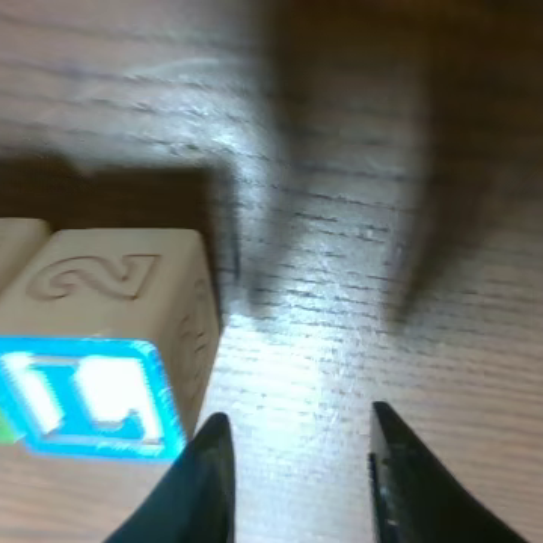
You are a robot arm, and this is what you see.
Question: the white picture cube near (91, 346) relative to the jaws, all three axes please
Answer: left 2.9 cm / up 3.0 cm / back 1.1 cm

